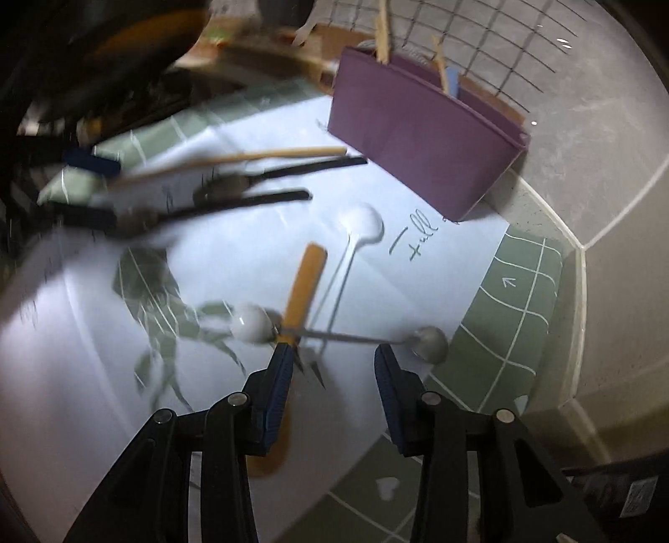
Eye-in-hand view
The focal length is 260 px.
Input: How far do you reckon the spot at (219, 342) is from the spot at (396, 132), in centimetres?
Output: The distance is about 21.4 centimetres.
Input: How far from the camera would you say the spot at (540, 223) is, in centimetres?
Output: The spot at (540, 223) sits about 20.8 centimetres away.
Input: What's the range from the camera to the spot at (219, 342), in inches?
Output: 5.1 inches from the camera.
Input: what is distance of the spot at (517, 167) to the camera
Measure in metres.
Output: Approximately 0.203 metres.
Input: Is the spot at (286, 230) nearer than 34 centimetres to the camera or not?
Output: yep
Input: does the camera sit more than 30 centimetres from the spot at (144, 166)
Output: nope
